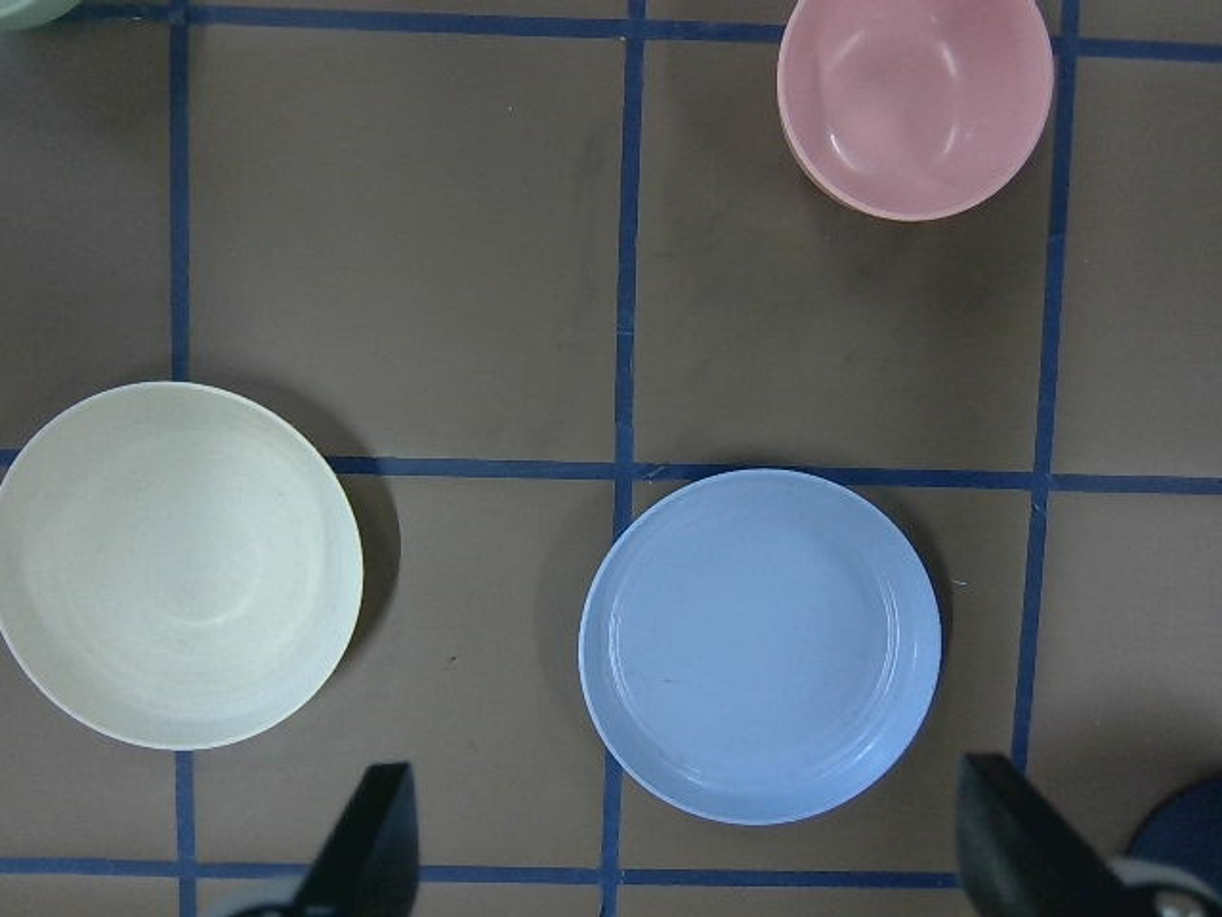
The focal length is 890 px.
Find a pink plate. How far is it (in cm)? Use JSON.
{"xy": [913, 100], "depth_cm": 47.7}
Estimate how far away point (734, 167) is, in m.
0.49
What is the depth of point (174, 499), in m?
0.49
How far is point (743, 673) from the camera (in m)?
0.51
